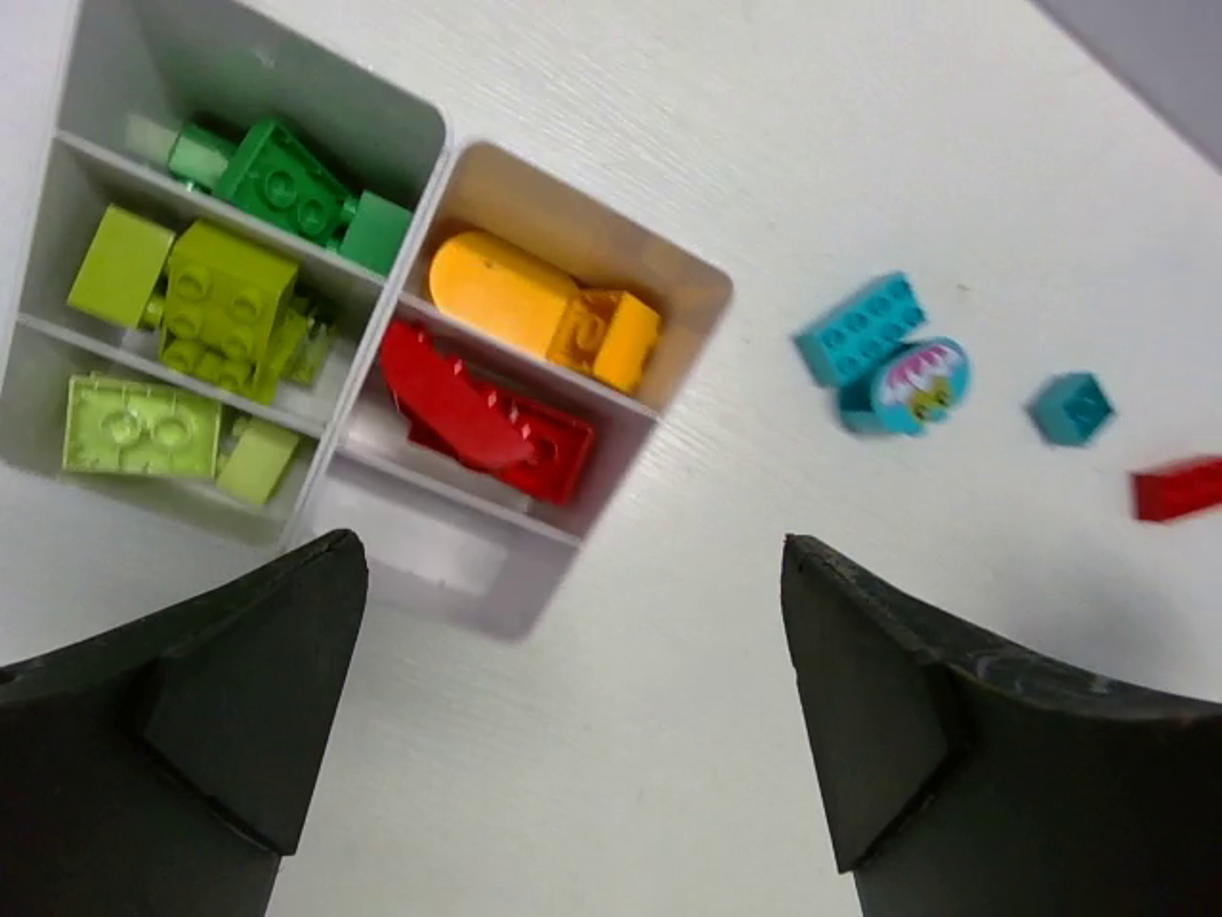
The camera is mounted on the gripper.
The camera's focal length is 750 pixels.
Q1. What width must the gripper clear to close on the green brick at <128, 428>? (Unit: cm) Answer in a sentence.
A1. The estimated width of the green brick at <128, 428> is 3.2 cm.

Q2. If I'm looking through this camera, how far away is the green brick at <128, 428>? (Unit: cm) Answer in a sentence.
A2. The camera's distance to the green brick at <128, 428> comes out to 26.7 cm.

